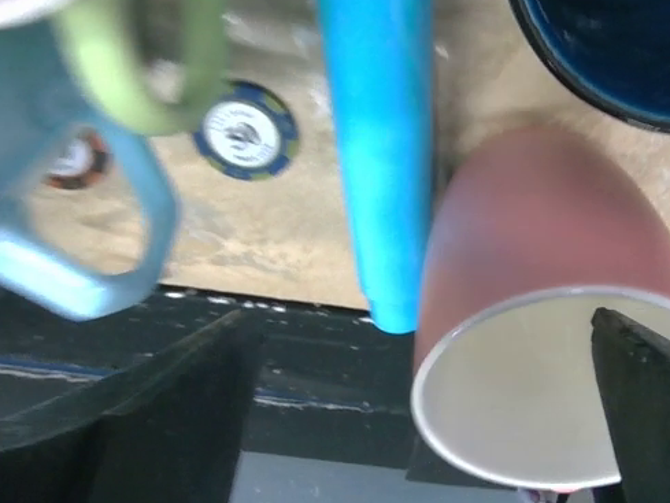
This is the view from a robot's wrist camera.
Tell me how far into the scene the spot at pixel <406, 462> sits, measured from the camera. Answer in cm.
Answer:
In this image, the depth of the spot at pixel <406, 462> is roughly 33.6cm.
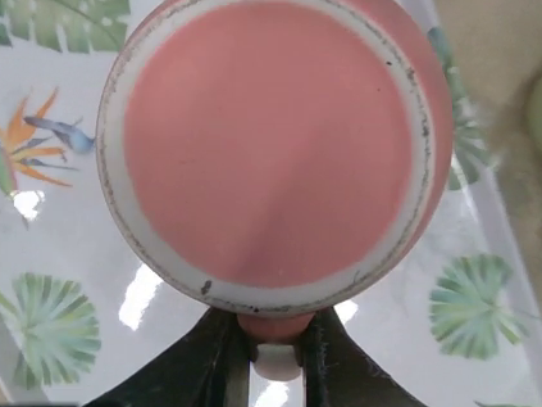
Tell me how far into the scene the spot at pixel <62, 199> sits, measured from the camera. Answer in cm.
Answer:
In this image, the depth of the spot at pixel <62, 199> is roughly 31.9cm.
